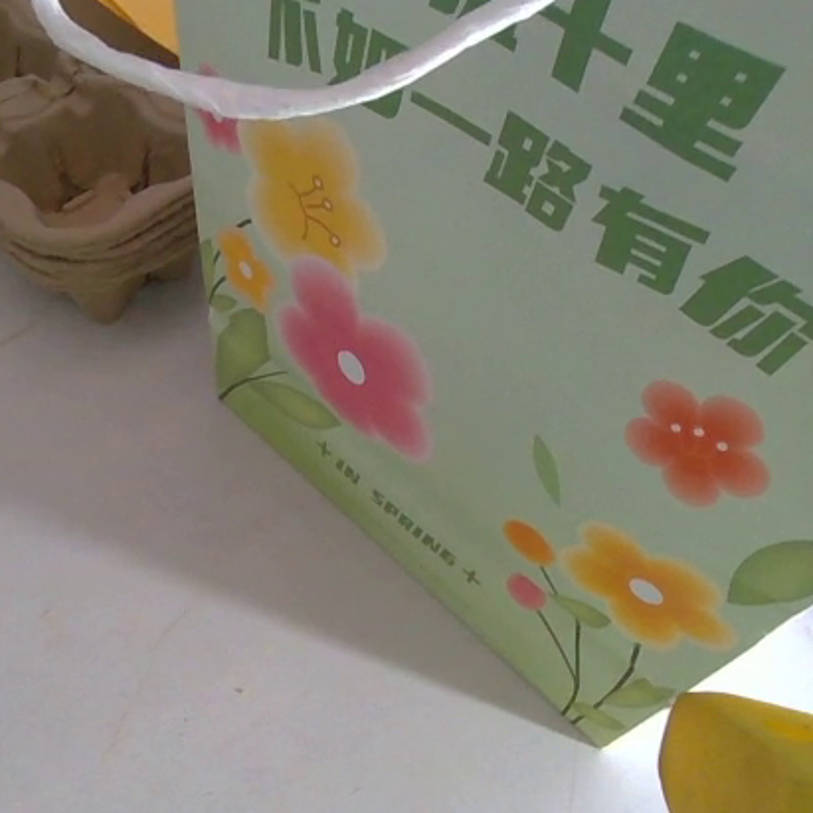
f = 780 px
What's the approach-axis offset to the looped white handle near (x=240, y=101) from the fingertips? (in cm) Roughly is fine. 8cm.
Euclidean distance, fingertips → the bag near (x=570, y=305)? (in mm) 110mm.
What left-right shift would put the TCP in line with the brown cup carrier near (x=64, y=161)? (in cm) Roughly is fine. 11cm left.
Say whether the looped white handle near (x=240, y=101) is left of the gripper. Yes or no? Yes.
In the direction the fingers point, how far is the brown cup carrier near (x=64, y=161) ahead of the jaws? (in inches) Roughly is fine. 13in.
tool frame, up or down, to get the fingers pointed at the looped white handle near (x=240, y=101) Up.
